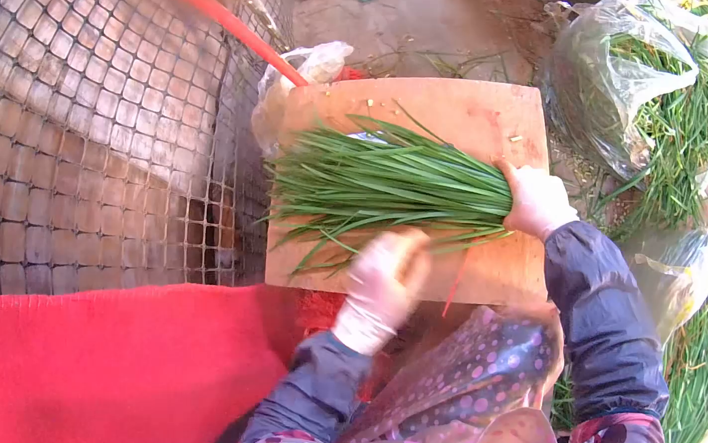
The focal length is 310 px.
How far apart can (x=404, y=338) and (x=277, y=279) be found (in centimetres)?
37.0

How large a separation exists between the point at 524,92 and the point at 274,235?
0.487 meters

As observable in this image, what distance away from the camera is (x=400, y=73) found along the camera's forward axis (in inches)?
30.85

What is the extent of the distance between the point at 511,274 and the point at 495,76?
1.938 ft

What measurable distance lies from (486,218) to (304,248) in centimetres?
28.2

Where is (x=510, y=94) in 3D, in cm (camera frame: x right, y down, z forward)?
(25.6, -22.0, 43.2)

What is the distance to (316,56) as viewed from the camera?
0.614m

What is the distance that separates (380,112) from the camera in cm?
47.9

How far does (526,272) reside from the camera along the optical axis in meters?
0.392

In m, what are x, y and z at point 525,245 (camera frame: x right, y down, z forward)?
(0.250, 0.031, 0.397)

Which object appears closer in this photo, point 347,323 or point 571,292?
point 571,292

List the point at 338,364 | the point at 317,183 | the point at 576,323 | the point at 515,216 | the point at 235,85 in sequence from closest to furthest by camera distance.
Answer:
the point at 576,323 < the point at 338,364 < the point at 515,216 < the point at 317,183 < the point at 235,85

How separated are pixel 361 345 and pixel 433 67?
759 millimetres

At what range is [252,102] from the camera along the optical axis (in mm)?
625

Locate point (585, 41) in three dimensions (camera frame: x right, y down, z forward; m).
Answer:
(0.384, -0.326, 0.344)

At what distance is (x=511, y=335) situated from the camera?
29.5 centimetres

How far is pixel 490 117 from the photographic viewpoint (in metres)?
0.435

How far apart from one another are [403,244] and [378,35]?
77.5cm

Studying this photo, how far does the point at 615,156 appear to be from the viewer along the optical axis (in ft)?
1.373

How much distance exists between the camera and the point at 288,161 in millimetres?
497

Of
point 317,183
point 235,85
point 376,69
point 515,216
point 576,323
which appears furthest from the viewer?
point 376,69

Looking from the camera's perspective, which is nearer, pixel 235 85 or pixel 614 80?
pixel 614 80

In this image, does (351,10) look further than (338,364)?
Yes
